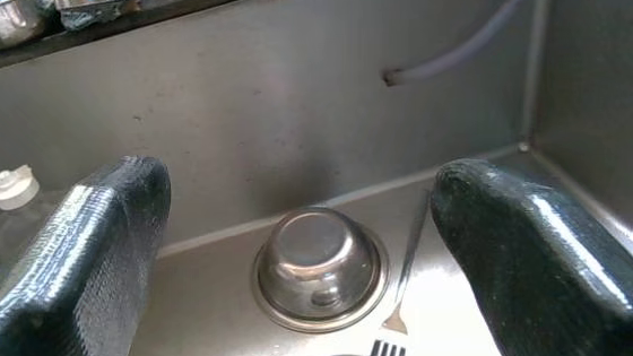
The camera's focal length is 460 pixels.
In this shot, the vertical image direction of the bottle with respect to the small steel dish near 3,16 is down.
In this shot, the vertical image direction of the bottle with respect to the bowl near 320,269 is up.
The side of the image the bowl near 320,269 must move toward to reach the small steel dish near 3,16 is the left.
